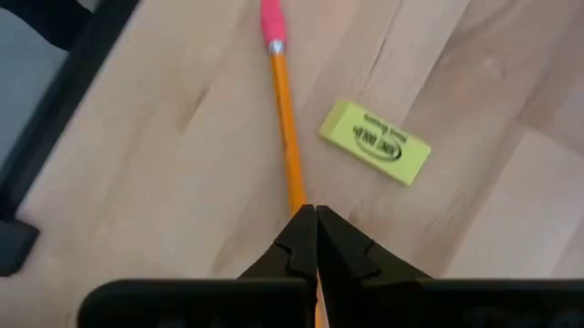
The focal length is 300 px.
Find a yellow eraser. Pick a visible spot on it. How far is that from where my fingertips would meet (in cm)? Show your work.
Where the fingertips would meet: pixel (318, 216), depth ≈ 10.9 cm
Yellow eraser: pixel (374, 141), depth ≈ 13.8 cm
Ahead = object depth - fingertip depth = 13.8 - 10.9 = 2.9 cm
Right of the fingertips ≈ 2.9 cm
Down from the fingertips ≈ -3.0 cm
Straight-line distance = √(ahead² + right² + down²) = √(2.9² + 2.9² + (-3.0)²) = 5.1 cm
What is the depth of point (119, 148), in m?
0.149
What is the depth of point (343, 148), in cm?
14.2
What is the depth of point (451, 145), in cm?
13.9
